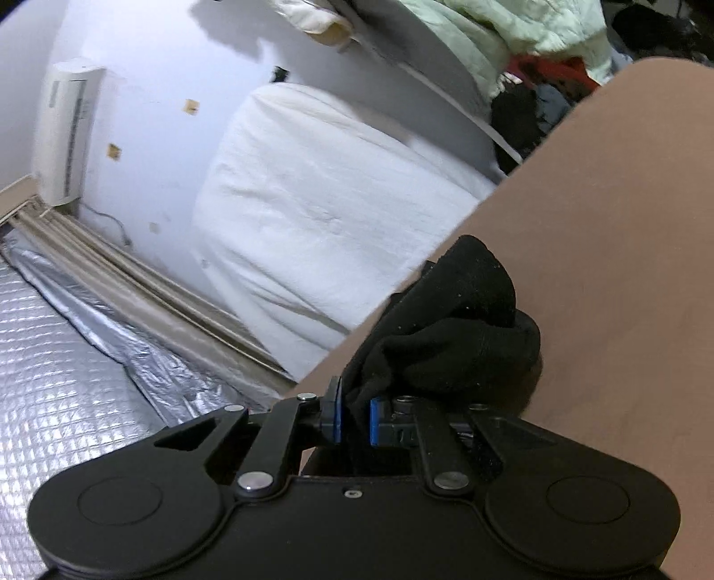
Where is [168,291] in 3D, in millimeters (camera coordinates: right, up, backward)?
(-910, 118, -1528)

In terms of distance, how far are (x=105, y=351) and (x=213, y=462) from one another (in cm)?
164.0

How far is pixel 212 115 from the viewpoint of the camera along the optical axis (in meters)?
1.102

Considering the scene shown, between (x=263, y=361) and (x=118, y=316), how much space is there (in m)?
0.774

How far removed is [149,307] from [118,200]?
0.642 meters

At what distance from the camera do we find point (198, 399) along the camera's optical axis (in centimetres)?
139.0

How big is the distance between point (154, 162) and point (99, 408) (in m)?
1.128

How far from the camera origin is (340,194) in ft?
2.584

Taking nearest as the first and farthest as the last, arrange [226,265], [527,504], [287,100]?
[527,504]
[287,100]
[226,265]

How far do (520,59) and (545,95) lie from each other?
0.146 m

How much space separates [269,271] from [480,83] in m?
0.795

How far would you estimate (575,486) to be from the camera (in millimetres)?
51

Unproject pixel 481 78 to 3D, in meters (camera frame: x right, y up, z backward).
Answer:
(0.355, 0.636, -0.695)

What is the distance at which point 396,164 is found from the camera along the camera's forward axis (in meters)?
0.726

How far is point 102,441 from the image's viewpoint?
0.973m

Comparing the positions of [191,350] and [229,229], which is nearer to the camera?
[229,229]

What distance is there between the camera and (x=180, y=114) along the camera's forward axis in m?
1.115

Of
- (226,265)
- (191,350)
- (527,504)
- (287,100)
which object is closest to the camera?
(527,504)

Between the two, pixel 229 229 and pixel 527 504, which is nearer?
pixel 527 504

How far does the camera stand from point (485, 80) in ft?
2.291

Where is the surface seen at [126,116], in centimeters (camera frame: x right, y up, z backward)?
(-106.3, 94.7, -114.0)

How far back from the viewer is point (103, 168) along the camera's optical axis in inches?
52.73
